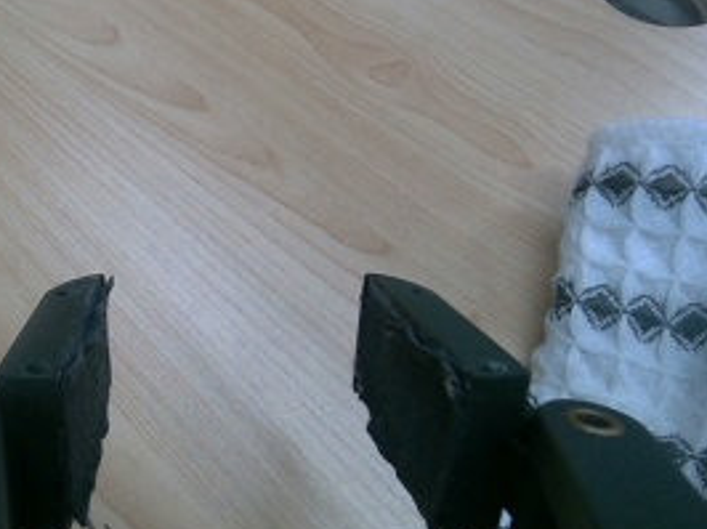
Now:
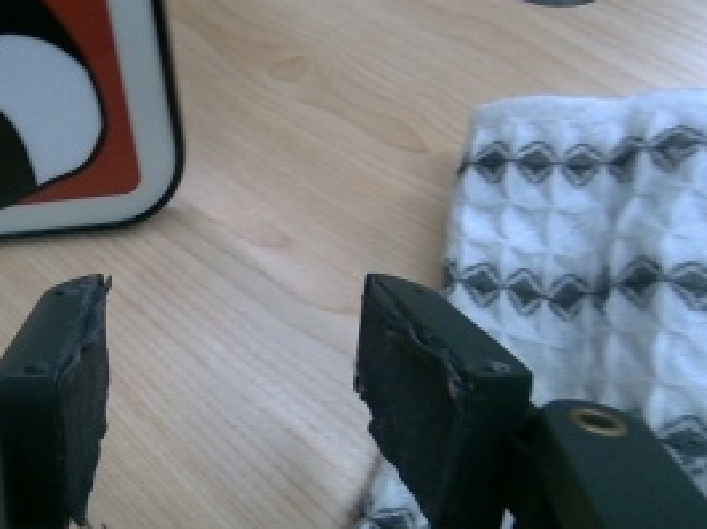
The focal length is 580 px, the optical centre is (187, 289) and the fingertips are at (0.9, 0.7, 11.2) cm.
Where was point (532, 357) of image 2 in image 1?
[651, 384]
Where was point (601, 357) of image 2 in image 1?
out of view
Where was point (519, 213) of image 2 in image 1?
[645, 238]
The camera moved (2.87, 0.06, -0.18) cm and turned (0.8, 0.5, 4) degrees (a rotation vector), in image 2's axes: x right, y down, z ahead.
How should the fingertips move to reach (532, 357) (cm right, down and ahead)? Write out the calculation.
Match in image 1: (651, 384)
Lens distortion: small
Without the rotation = (651, 384) rotated by (-0.8, -0.5, -4) degrees = (649, 359)
Shift in x = 649 - 532 = 117 px
Pixels from centre = 649 - 187 = 462 px
Depth = (focal length * move right - pixels from centre * move ahead) / shift = (580 * 2.87 - 462 * (-0.18)) / 117 = (1664.6 - (-83.16)) / 117 = 1747.76 / 117 = 14.9 cm
Right of the camera = (x - centre x) * depth / focal length = (532 - 187) * 14.9 / 580 = 8.9 cm
Down from the camera = (y - centre y) * depth / focal length = (357 - 289) * 14.9 / 580 = 1.7 cm
Offset = (right, down, depth) - fingertips = (8.9, 1.7, 14.9) - (0.9, 0.7, 11.2) = (8.0, 1.0, 3.7) cm
If I closed now, would that point be between the fingertips? no
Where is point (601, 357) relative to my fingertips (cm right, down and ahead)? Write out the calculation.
Match in image 1: out of view, so can't triangulate
Estimated depth ~ 13.2 cm
Right of the camera = (x - centre x) * depth / focal length = (601 - 187) * 13.2 / 580 = 9.4 cm
Down from the camera = (y - centre y) * depth / focal length = (357 - 289) * 13.2 / 580 = 1.5 cm
Offset = (right, down, depth) - fingertips = (9.4, 1.5, 13.2) - (0.9, 0.7, 11.2) = (8.5, 0.8, 2.0) cm
If I closed now, would that point be between the fingertips? no
